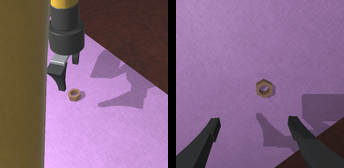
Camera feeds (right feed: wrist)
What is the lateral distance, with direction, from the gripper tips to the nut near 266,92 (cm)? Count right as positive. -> +2.2
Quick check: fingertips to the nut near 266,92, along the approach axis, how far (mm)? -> 73
